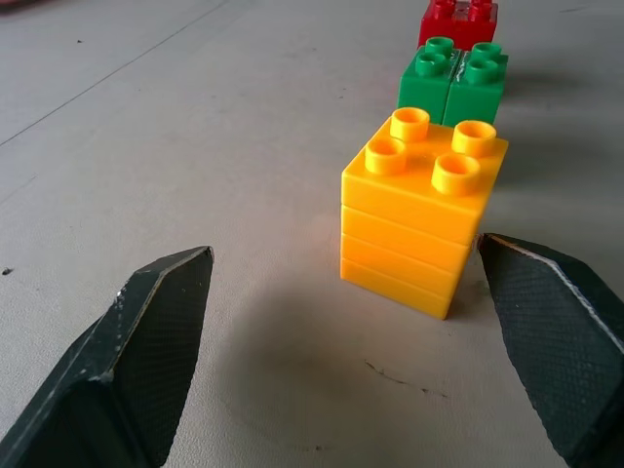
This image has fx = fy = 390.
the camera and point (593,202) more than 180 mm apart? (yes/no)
no
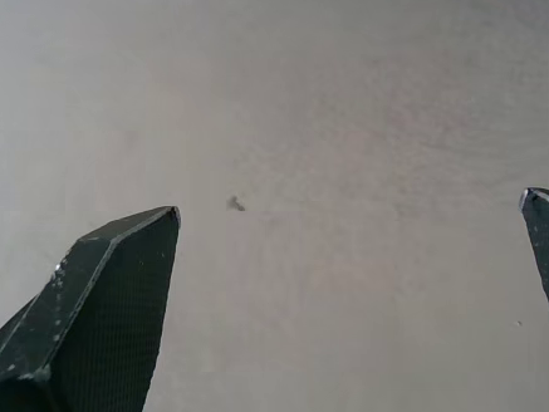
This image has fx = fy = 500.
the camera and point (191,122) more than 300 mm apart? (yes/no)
no
